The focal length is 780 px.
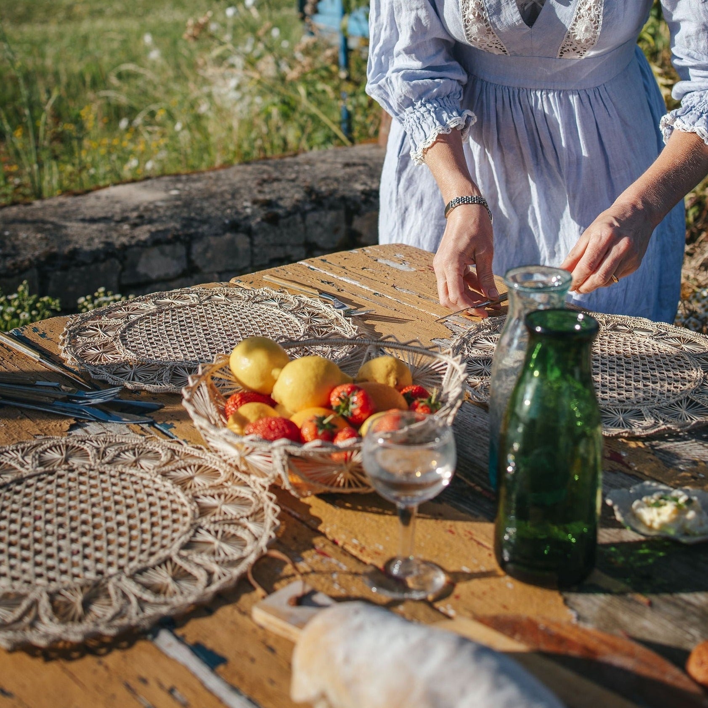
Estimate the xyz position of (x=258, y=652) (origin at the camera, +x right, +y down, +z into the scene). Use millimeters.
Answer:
(-97, 305, 795)

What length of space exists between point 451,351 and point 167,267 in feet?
6.31

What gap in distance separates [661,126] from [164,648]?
1.50m

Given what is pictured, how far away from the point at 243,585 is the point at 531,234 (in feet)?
4.70

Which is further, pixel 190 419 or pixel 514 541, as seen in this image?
pixel 190 419

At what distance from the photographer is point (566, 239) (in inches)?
79.3

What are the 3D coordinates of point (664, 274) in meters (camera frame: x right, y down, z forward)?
(0.83, -0.21, 2.09)

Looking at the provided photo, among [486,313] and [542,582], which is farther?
[486,313]

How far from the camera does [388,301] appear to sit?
1741 mm

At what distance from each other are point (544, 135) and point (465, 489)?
1155 millimetres

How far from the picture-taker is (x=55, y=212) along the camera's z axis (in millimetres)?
3096

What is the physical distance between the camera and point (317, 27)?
5.36m

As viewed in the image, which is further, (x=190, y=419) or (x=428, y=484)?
(x=190, y=419)

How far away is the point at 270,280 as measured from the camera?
73.7 inches

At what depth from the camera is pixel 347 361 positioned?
1395mm

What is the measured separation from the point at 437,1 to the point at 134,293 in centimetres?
167

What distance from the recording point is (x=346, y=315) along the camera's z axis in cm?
163

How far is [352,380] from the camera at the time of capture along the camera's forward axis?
47.1 inches

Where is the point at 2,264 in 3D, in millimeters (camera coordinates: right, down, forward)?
(-1229, -313, 2721)

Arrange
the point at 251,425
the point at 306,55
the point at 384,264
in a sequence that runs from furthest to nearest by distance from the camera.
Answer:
1. the point at 306,55
2. the point at 384,264
3. the point at 251,425

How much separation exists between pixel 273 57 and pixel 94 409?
4.02 metres

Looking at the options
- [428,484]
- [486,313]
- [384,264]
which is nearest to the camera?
[428,484]
